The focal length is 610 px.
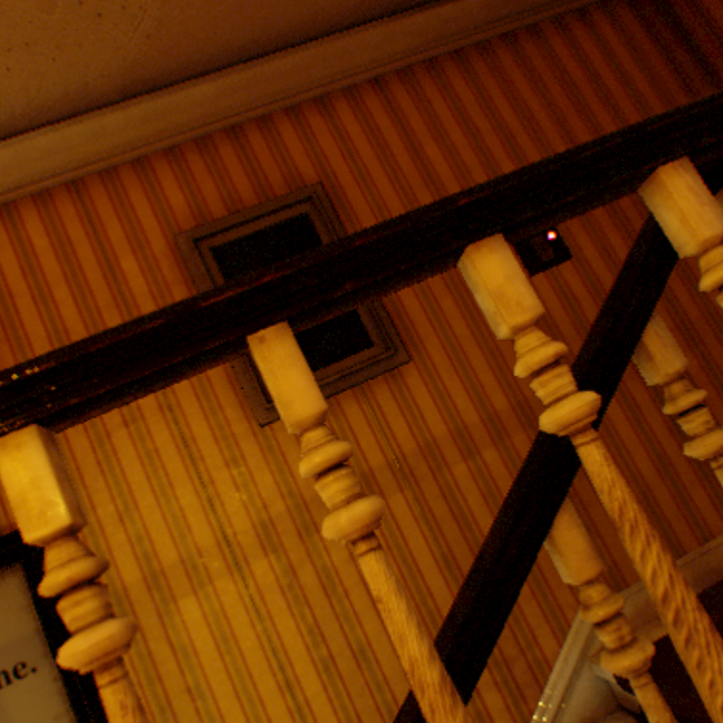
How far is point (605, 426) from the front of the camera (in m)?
2.86

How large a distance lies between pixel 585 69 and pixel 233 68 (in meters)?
1.91

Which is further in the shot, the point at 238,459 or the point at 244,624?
the point at 238,459

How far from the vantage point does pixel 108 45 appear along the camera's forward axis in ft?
9.00

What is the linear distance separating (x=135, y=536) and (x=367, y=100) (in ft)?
7.96

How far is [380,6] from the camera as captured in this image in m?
3.25

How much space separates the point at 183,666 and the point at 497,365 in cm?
189

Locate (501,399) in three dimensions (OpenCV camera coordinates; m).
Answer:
(0.66, 0.19, 2.86)

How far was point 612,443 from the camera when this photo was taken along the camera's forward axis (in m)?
2.84

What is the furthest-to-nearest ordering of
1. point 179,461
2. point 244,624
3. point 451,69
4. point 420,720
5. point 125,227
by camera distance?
point 451,69
point 125,227
point 179,461
point 244,624
point 420,720

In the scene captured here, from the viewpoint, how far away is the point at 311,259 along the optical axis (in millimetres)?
828

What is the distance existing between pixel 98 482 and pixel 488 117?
2.64 meters

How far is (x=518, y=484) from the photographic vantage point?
43.0 inches

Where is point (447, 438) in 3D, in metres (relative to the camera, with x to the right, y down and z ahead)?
(0.40, 0.36, 2.78)

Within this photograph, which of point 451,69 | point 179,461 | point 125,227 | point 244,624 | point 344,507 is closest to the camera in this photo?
point 344,507

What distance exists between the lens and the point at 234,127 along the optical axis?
319 cm

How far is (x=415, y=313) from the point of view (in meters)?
2.96

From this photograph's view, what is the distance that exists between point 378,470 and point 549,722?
125 centimetres

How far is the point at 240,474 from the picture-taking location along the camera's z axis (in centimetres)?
266

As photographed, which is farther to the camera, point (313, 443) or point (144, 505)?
point (144, 505)

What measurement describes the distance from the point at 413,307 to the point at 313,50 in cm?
142

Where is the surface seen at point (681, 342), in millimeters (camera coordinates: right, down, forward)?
(1589, -84, 3026)

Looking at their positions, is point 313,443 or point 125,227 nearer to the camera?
point 313,443
